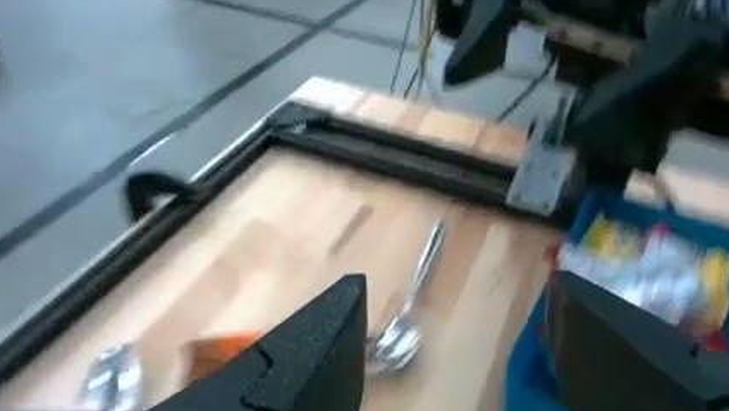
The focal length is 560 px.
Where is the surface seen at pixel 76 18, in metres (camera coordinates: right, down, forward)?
(-1.569, -1.029, 3.148)

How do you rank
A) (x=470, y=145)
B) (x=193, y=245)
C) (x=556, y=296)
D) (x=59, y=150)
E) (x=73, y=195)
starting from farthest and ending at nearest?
1. (x=59, y=150)
2. (x=73, y=195)
3. (x=470, y=145)
4. (x=193, y=245)
5. (x=556, y=296)

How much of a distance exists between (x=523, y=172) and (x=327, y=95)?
0.946 feet

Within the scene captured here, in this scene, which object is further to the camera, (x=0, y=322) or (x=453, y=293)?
(x=0, y=322)

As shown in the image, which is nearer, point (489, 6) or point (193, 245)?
point (489, 6)

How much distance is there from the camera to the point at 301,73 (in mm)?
2755

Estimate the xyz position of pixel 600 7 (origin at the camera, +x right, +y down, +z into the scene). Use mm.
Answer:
(122, -102, 276)

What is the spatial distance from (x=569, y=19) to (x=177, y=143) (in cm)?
213.6

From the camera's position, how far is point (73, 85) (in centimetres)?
258.4

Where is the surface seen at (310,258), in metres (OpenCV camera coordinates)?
(-0.049, 0.049, 0.523)

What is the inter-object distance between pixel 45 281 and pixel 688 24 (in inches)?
71.56

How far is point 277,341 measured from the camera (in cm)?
7.8

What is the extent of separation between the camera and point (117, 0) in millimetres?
3381

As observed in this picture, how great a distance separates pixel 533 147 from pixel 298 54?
2464 mm

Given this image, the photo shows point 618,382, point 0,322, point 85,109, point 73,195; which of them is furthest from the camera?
point 85,109

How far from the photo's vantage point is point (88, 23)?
311.5cm

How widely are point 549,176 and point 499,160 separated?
0.062 metres

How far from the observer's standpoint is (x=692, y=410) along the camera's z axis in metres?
0.058

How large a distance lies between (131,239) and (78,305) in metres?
0.074

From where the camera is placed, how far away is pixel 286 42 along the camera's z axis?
304.2 cm

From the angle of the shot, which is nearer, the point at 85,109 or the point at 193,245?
the point at 193,245

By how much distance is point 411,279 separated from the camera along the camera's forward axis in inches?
19.94

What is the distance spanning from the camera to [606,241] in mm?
465
